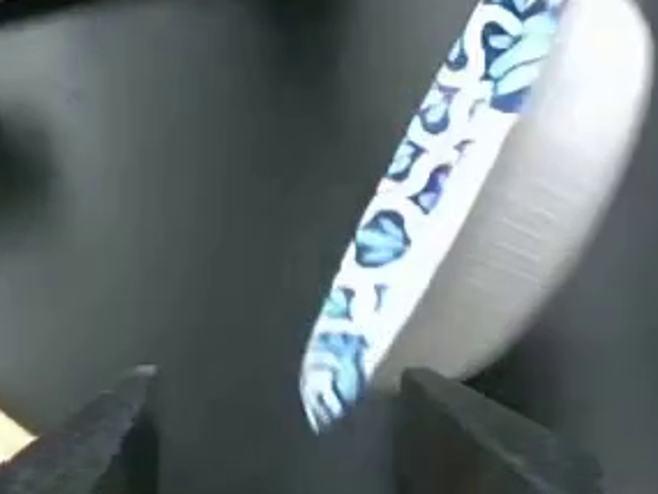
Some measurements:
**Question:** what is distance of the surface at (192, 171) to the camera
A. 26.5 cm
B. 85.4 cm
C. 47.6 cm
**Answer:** C

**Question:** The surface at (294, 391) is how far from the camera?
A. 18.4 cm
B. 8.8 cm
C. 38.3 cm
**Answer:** C

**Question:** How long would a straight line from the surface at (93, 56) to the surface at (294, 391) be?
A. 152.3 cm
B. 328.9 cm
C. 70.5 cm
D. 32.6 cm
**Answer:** D

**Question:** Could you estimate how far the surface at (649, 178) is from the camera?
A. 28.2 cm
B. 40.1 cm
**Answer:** B

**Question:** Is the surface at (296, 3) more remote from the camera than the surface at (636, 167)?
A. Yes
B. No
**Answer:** A

